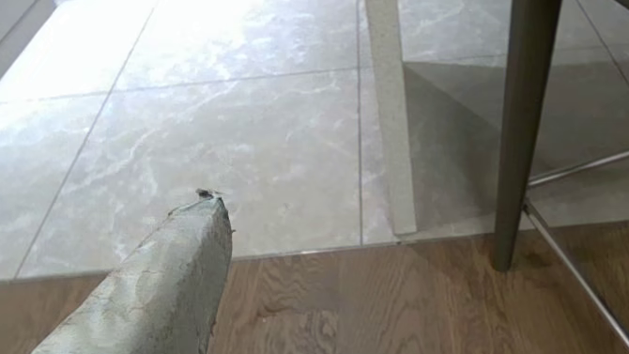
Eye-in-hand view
the spot at (597, 143) camera depth: 115 centimeters.
the spot at (597, 143)–the spot at (30, 17) distance: 152 centimeters.
true distance the spot at (254, 349) to the spot at (620, 50): 110 centimeters.
camera depth of the spot at (620, 50): 139 centimeters.
closer: the spot at (361, 123) or the spot at (254, 349): The spot at (254, 349).
real distance the spot at (361, 123) to the spot at (252, 284): 47 centimeters.
